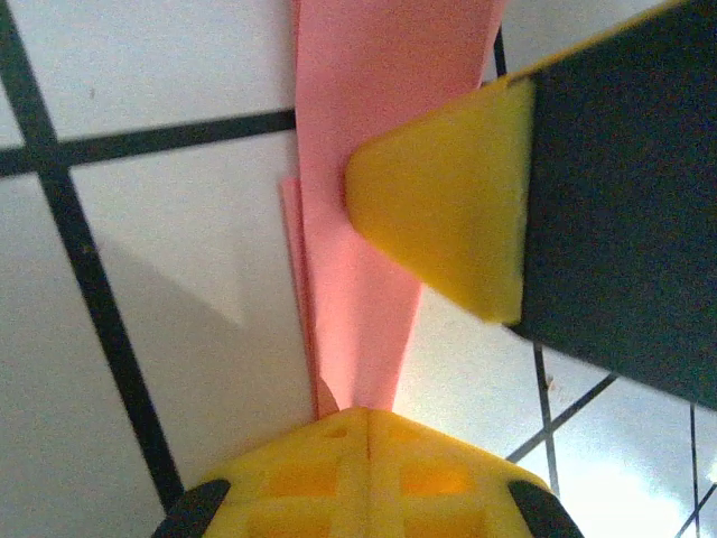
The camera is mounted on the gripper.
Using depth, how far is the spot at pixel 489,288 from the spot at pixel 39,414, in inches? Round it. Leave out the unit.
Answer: 3
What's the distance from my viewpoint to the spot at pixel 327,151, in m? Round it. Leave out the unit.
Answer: 0.08
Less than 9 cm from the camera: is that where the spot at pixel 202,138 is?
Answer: yes
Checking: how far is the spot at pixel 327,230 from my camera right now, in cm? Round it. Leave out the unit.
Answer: 9
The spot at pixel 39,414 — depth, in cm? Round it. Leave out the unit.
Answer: 6
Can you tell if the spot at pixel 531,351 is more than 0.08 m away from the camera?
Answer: yes
